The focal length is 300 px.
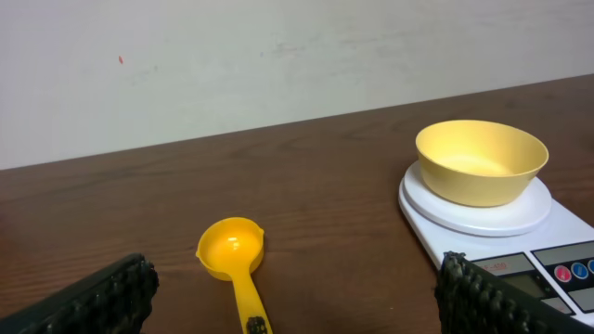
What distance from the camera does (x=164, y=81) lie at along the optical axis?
0.54 metres

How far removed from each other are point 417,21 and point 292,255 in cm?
49.5

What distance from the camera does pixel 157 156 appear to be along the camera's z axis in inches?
21.55

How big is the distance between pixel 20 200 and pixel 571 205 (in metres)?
0.75

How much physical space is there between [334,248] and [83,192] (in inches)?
15.94

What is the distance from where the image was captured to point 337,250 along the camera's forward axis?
312 millimetres

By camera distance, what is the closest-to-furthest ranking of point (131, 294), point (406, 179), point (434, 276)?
point (131, 294) → point (434, 276) → point (406, 179)

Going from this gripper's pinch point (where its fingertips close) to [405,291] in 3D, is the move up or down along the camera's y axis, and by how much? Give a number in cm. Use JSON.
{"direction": "down", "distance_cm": 7.6}

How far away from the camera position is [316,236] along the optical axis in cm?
33.3

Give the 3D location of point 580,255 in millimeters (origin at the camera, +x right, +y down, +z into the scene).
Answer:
(238, 75, 252)

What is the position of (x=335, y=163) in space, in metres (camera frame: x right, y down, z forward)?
(0.056, -0.005, 0.460)

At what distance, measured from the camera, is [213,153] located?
530 millimetres

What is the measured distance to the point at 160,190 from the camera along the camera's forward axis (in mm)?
447

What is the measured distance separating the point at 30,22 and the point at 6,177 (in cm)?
27.6

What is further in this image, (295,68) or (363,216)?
(295,68)

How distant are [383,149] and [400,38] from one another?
0.791 feet

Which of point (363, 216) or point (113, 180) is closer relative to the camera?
point (363, 216)

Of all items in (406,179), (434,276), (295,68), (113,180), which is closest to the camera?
(434,276)

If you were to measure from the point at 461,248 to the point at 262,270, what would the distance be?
18.8 centimetres

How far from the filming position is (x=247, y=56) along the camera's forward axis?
1.769ft

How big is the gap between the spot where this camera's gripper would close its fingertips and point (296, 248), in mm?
231

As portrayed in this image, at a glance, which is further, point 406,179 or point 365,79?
point 365,79

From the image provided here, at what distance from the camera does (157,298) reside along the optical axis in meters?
0.28

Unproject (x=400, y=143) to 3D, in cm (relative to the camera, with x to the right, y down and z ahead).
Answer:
(16.6, -3.9, 49.4)

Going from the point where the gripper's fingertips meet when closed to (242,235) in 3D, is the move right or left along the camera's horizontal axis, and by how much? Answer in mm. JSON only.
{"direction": "left", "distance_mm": 58}

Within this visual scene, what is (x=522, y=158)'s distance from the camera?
0.31 metres

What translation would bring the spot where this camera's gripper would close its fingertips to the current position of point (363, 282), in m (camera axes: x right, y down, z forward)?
(0.060, 0.072, 0.181)
